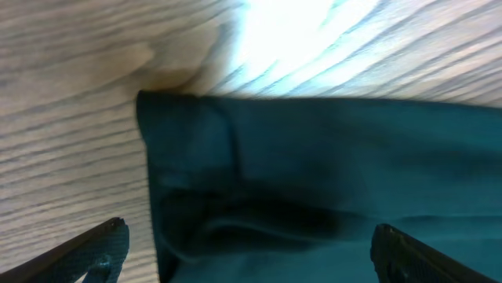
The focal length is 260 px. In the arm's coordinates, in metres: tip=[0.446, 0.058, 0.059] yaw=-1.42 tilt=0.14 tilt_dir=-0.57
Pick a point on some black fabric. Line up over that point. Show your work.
Black fabric: pixel (281, 175)
Spot straight below the gripper: (240, 163)
Error right in the image ≈ 0.025 m
Error up in the image ≈ -0.010 m
Image right, in the arm's axes = (cos(yaw), sin(yaw)) = (cos(-1.42), sin(-1.42)) = (0.150, -0.989)
Image up, in the arm's axes = (-sin(yaw), cos(yaw)) = (0.989, 0.150)
Move = error right × image right + error up × image up = 0.025 × (0.150, -0.989) + (-0.010) × (0.989, 0.150) = (-0.006, -0.026) m
Target = tip + move = (0.446, 0.058) + (-0.006, -0.026) = (0.440, 0.032) m
Distance to move = √((-0.006)² + (-0.026)²) = 0.027 m
Lined up already (within 0.02 m)? 0.027 ≥ 0.02, so no
